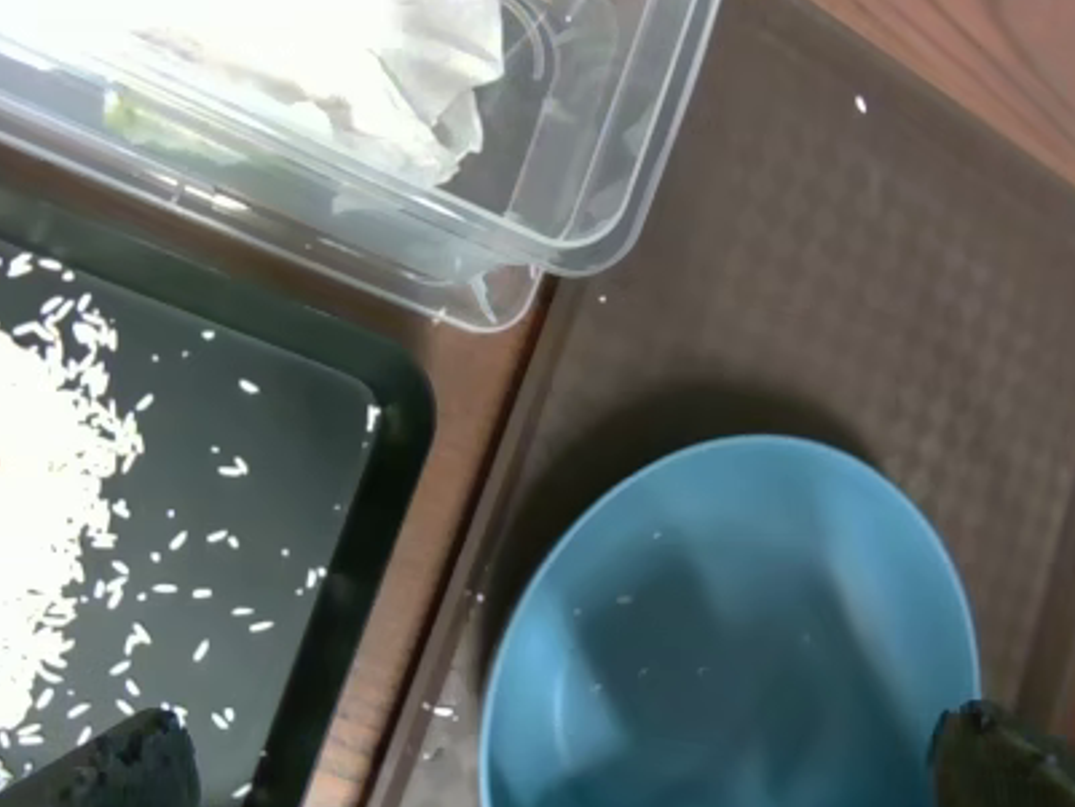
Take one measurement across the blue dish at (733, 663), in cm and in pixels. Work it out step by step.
Actual size ≈ 18.3 cm
Edge pixels: (491, 683), (976, 679)
Size in pixels = √((976 − 491)² + (683 − 679)²) = 485 px
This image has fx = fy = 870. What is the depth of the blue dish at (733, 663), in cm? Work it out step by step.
Depth = focal length × actual size / size in pixels = 870 × 18.3 / 485 = 32.8 cm
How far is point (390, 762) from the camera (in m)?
0.30
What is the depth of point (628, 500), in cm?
30.2
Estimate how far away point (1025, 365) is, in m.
0.42
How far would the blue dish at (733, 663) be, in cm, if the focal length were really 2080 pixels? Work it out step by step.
Depth = focal length × actual size / size in pixels = 2080 × 18.3 / 485 = 78.5 cm
